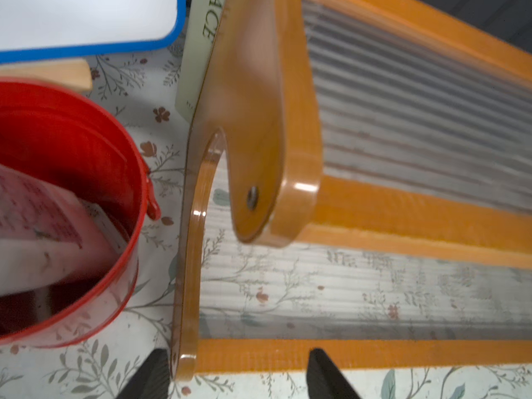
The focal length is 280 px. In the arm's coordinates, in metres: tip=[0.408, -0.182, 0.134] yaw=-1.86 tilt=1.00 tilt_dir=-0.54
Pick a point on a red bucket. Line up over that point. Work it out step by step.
Red bucket: pixel (28, 124)
Going straight down, the gripper lands at: (186, 361)
Error right in the picture ≈ -0.093 m
Error up in the picture ≈ 0.093 m
Picture right, in the arm's axes = (cos(yaw), sin(yaw)) = (cos(-1.86), sin(-1.86)) = (-0.285, -0.958)
Picture up, in the arm's axes = (-sin(yaw), cos(yaw)) = (0.958, -0.285)
Move = error right × picture right + error up × picture up = -0.093 × (-0.285, -0.958) + 0.093 × (0.958, -0.285) = (0.116, 0.063) m
Goal = tip + move = (0.408, -0.182) + (0.116, 0.063) = (0.524, -0.119) m
Distance to move = √(0.116² + 0.063²) = 0.132 m
Lined up before the move (within 0.02 m)? 0.132 ≥ 0.02, so no
